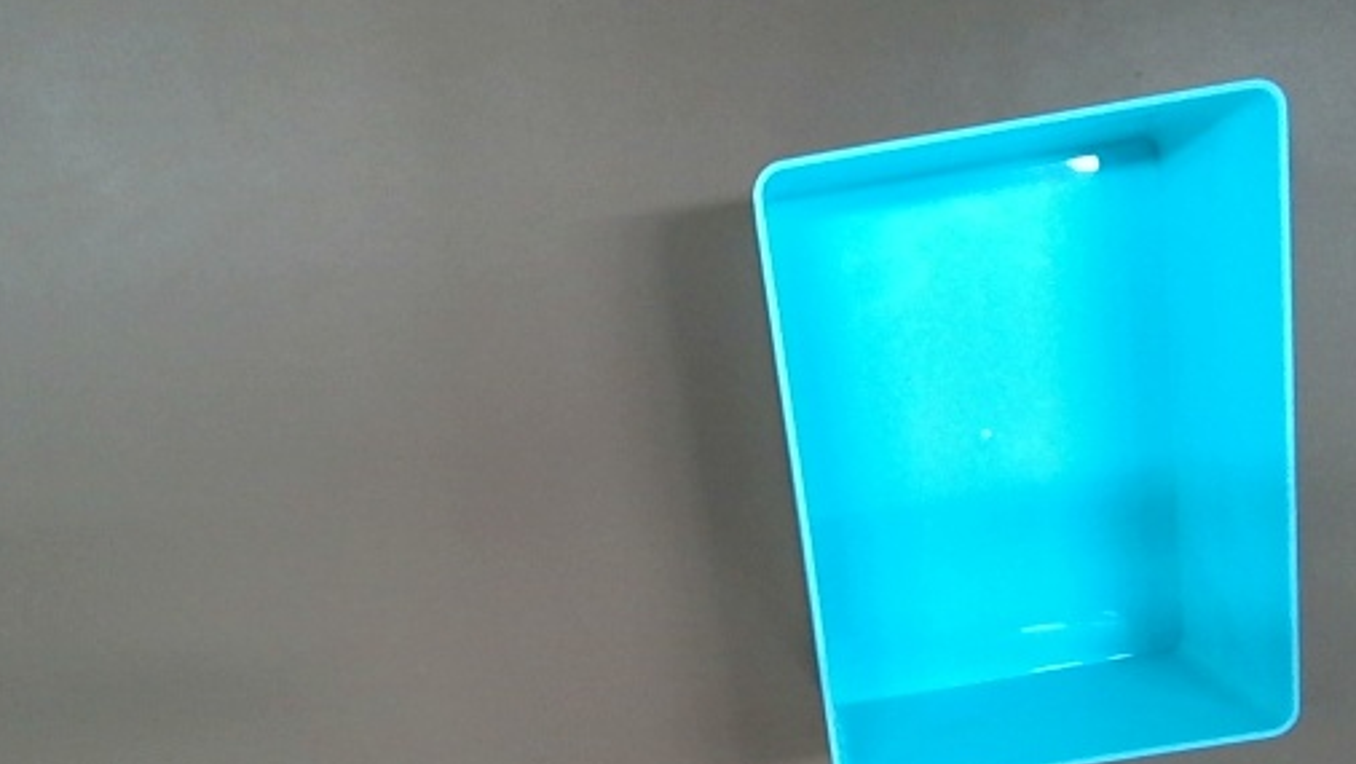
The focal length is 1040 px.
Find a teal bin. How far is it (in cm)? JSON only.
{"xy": [1033, 312], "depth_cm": 57.7}
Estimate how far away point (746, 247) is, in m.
0.57
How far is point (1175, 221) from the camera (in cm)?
55.4
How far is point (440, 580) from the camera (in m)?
0.61
